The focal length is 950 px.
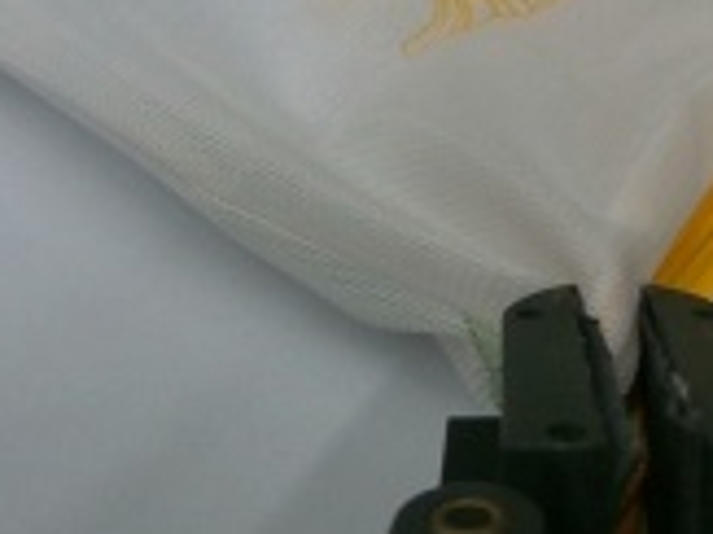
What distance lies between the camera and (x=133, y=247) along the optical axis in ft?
0.46

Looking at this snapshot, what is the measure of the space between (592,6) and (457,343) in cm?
6.8

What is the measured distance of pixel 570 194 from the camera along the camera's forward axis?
11.8 centimetres

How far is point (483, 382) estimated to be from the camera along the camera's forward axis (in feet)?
0.34

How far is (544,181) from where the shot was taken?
0.393ft

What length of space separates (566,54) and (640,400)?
65 mm

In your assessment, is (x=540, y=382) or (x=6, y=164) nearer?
(x=540, y=382)

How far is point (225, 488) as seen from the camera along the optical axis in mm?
124

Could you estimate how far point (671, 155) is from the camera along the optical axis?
0.12 m

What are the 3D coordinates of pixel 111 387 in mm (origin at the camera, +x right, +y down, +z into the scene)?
(-32, 16, 134)

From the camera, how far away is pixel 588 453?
2.83 inches

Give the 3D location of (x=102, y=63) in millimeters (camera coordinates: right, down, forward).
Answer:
(-37, -30, 153)

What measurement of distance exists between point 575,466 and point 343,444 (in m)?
0.04

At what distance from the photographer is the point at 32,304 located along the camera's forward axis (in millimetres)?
143

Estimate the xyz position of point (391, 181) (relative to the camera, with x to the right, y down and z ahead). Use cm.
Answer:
(0.5, -1.1, 12.6)

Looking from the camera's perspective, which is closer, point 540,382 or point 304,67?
point 540,382

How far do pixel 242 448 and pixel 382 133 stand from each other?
4.6 centimetres

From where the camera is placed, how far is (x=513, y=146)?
126mm

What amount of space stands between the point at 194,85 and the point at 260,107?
12mm

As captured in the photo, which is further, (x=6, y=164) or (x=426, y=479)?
(x=6, y=164)
